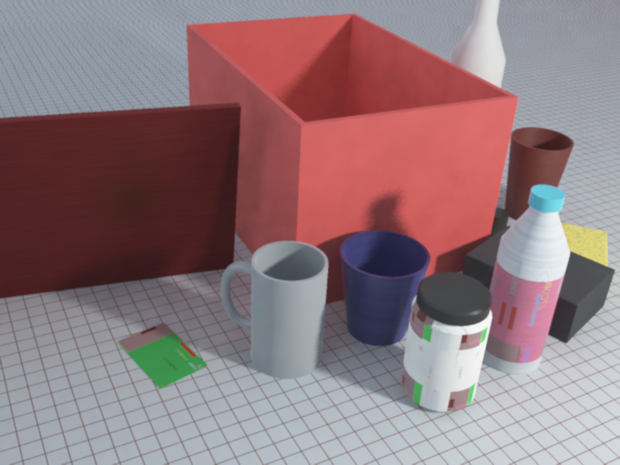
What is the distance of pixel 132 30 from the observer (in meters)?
1.727

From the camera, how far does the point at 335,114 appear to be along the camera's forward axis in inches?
44.45

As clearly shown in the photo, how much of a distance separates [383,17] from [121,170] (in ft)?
4.632

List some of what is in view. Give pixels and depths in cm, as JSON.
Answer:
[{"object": "card", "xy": [162, 355], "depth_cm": 71.1}, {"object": "jar", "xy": [446, 341], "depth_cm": 61.4}]

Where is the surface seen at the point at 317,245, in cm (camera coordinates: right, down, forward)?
(0.8, 1.4, 75.2)

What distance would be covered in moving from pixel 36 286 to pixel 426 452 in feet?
1.490

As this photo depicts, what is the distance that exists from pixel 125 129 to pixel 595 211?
27.02 inches

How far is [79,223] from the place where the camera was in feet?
2.436

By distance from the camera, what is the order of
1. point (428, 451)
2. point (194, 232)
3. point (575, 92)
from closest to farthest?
point (428, 451) → point (194, 232) → point (575, 92)

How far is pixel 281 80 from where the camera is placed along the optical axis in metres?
1.060

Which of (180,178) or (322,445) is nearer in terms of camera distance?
(322,445)

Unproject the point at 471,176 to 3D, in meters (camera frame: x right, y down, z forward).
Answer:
(0.182, -0.063, 0.800)

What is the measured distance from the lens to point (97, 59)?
152.2 centimetres

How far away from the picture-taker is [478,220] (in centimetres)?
84.0

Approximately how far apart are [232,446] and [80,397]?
0.153 meters

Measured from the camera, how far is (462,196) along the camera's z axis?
2.655ft

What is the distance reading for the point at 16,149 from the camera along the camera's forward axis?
2.181 ft

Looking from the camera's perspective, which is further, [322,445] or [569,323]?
[569,323]
